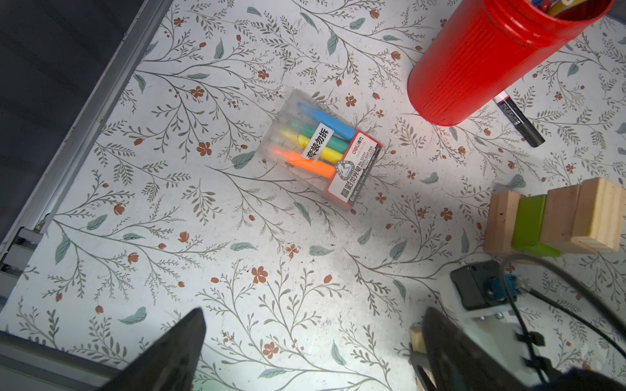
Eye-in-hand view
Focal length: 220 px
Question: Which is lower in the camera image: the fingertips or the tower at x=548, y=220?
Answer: The fingertips

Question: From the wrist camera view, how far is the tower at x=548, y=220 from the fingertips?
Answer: 29.6 cm

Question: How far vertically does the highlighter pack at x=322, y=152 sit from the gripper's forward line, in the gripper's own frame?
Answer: Up by 0.8 cm

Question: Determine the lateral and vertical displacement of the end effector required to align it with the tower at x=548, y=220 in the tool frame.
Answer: Right by 25.9 cm; down by 4.2 cm

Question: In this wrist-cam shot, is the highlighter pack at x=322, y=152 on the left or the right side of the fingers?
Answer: Right

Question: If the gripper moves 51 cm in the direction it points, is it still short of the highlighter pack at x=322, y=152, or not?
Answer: No

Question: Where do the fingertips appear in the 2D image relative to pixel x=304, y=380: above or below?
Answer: Above

